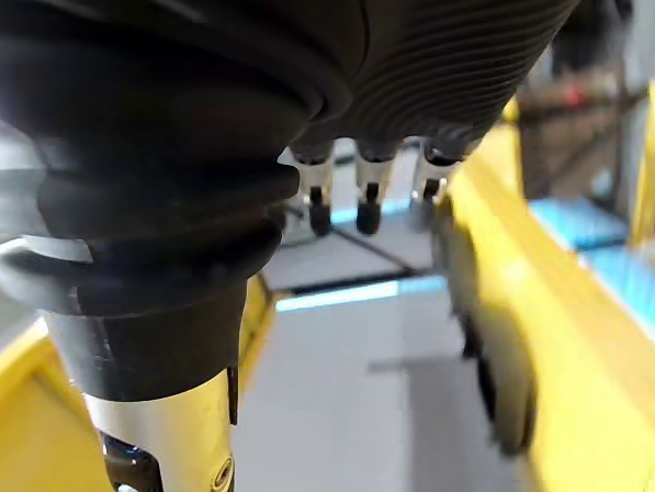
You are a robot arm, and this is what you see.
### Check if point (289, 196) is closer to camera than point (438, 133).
yes

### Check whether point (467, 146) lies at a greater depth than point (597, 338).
no

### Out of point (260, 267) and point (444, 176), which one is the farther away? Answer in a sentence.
I'd go with point (444, 176).

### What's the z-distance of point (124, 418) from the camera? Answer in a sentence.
Its depth is about 6.6 cm.

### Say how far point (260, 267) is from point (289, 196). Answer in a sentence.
The distance is about 1.6 cm.

